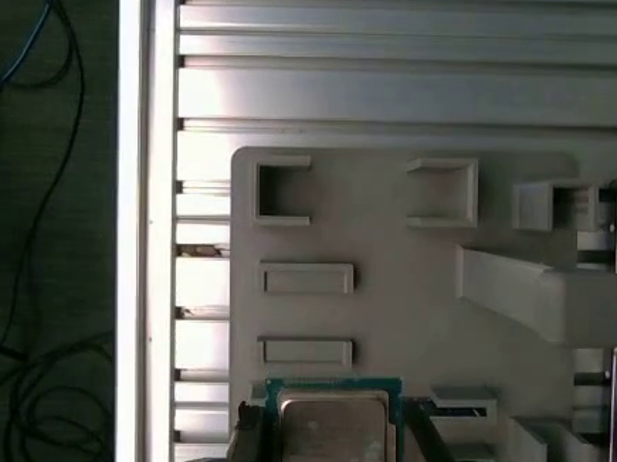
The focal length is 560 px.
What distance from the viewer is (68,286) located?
3.873ft

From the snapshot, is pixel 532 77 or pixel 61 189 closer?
pixel 532 77

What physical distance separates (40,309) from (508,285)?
1135 mm

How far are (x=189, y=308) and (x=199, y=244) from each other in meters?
0.04

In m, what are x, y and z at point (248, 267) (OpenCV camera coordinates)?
(-0.037, 0.022, 0.347)

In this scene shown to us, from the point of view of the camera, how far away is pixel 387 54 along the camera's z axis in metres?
0.35

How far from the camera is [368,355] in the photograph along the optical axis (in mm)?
353

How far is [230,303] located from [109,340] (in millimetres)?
940

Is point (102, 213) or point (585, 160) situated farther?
point (102, 213)

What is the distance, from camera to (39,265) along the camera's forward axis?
117.6 cm

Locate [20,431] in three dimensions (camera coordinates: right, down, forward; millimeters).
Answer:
(-620, 432, 1197)

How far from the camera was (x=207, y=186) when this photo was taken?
13.92 inches

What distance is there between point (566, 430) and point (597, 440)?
1.68 inches

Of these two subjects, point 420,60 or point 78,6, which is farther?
point 78,6

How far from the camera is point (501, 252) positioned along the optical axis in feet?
1.16

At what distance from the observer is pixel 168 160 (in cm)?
34.9

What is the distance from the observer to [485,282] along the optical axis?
12.13 inches
